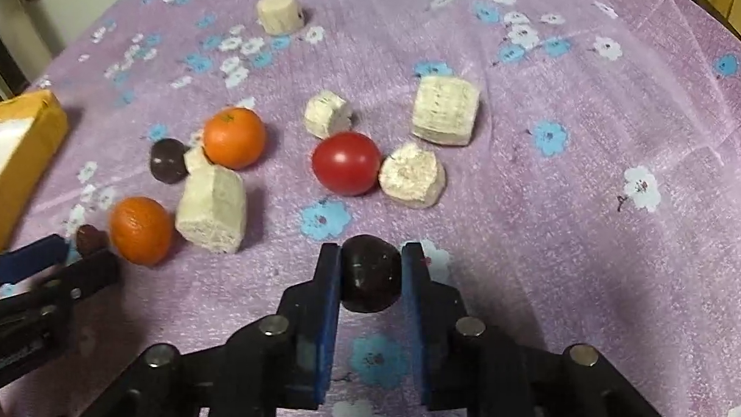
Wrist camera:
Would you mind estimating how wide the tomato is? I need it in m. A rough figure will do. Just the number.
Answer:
0.03
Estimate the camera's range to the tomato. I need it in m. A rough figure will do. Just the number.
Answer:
0.16
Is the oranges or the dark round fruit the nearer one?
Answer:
dark round fruit
